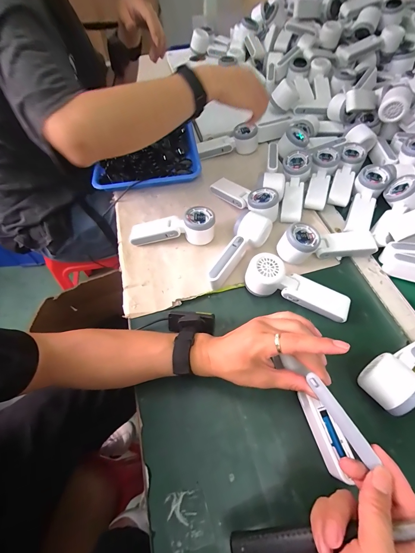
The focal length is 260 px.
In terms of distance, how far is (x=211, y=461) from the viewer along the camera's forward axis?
12.45 inches

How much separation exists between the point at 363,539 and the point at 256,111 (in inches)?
23.89

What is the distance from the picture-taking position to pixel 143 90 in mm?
386

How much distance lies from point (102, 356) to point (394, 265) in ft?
1.580

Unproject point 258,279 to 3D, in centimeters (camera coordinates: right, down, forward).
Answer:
(7.9, 0.4, 39.6)

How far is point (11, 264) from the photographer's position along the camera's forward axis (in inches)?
61.54

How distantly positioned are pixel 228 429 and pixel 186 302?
0.198m

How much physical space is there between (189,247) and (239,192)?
6.64 inches

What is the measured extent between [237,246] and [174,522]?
0.374 meters

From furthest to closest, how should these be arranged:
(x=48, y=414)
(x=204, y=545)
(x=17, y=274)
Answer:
(x=17, y=274) > (x=48, y=414) > (x=204, y=545)

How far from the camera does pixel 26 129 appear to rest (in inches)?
17.27

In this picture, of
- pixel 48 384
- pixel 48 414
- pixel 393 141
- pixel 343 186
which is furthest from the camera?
pixel 393 141

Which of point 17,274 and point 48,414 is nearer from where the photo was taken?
point 48,414

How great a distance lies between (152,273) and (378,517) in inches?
16.14

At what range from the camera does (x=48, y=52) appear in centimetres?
37.7

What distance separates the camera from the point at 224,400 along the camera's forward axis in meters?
0.351

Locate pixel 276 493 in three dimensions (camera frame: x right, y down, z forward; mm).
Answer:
(79, 248, 295)

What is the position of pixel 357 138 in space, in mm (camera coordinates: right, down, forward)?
(352, -323, 602)

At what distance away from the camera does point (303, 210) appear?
20.84 inches

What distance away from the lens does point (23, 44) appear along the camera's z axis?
379 mm

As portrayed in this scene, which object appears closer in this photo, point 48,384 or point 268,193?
point 48,384

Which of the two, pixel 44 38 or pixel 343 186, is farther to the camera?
pixel 343 186

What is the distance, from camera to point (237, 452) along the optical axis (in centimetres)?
31.9
